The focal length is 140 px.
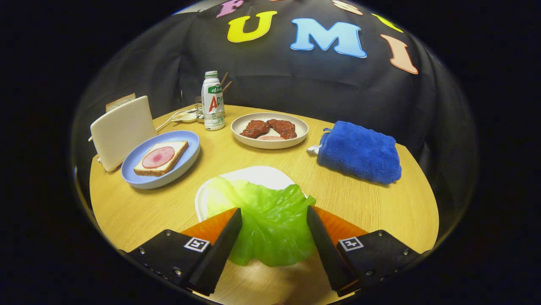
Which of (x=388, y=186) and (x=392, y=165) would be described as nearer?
(x=392, y=165)

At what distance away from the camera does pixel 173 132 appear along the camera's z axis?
1.023 ft

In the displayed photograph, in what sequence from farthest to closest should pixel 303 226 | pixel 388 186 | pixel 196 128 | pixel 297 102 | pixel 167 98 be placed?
pixel 167 98, pixel 297 102, pixel 196 128, pixel 388 186, pixel 303 226

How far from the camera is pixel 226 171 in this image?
0.815 ft

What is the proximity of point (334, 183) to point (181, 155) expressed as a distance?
1.079ft

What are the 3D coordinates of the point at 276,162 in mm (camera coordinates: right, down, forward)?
(4, 10, 283)

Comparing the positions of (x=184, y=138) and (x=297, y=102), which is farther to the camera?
(x=297, y=102)

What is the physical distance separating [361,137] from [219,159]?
0.970 ft

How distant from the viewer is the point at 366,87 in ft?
1.472

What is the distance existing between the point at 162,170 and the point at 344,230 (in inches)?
11.44

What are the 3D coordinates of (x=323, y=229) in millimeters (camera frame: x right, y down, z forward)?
(40, 66, 92)

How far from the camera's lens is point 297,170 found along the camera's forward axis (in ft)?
0.876

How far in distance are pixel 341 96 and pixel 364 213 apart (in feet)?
1.857

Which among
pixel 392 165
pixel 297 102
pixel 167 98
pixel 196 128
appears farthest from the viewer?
pixel 167 98

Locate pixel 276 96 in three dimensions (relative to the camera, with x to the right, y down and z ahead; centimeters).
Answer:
(0.8, -33.2, 59.8)

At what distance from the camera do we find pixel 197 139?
28.9cm

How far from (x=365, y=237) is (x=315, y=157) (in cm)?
25.2

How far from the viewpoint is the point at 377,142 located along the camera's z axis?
8.82 inches

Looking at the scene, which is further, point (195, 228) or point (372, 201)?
point (372, 201)

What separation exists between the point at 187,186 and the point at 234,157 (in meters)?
0.122

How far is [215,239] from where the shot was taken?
79 mm

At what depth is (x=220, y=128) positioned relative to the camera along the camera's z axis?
0.403 meters

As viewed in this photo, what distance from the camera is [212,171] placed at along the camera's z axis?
24.5 centimetres
